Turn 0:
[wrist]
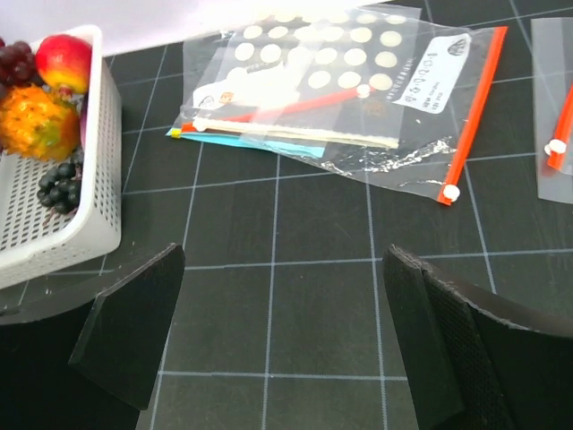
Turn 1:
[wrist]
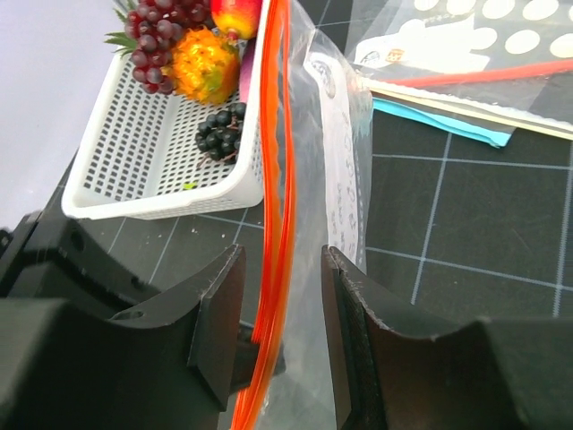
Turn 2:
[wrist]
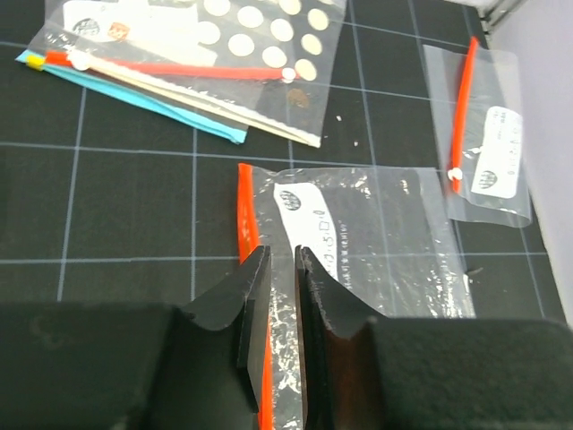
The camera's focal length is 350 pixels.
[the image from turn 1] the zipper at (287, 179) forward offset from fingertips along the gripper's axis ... 39 mm
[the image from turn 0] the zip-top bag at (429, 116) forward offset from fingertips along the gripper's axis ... 272 mm
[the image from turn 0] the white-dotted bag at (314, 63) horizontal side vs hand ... Right
